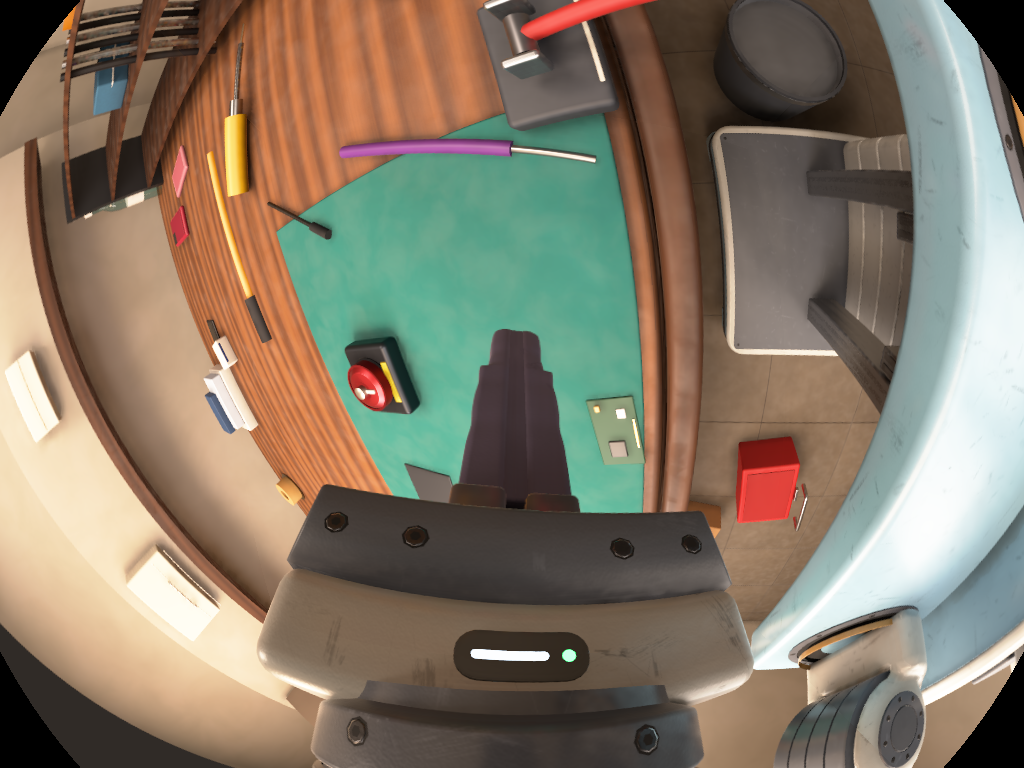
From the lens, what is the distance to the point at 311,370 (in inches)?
22.92

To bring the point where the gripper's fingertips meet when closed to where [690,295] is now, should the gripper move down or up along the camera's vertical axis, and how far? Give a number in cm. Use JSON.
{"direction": "up", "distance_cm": 5.5}

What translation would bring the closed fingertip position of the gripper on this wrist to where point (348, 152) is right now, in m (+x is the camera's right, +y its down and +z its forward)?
(-0.189, -0.248, 0.141)

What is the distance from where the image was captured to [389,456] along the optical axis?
0.600 meters

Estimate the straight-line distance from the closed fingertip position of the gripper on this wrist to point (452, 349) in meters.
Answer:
0.250

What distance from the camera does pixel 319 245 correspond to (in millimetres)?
406

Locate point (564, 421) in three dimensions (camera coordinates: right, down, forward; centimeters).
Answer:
(6.0, 4.3, 39.5)

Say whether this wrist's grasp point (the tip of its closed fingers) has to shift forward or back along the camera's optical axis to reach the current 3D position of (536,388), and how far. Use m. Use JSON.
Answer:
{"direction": "back", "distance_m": 0.048}

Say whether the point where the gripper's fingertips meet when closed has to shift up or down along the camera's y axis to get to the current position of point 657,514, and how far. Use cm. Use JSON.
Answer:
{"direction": "down", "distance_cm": 4.5}

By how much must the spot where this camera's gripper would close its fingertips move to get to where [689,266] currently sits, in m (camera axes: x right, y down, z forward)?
(0.141, -0.076, 0.076)

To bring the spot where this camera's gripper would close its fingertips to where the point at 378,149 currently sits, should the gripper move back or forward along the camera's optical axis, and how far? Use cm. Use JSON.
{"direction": "forward", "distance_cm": 12.8}

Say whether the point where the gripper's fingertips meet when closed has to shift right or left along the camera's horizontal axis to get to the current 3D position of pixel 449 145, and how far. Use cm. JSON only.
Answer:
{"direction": "left", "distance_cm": 6.0}

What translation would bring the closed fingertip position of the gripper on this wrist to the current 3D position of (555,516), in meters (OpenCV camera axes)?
(0.007, 0.043, -0.105)

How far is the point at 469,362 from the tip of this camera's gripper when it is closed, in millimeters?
244

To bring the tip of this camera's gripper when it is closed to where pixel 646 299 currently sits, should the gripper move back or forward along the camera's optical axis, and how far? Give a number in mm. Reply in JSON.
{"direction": "forward", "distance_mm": 125}

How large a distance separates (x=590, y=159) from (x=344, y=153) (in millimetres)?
282

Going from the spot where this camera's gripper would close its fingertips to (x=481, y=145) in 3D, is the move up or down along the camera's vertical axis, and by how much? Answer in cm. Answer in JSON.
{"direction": "up", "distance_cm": 19.5}

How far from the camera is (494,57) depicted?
7.59 inches
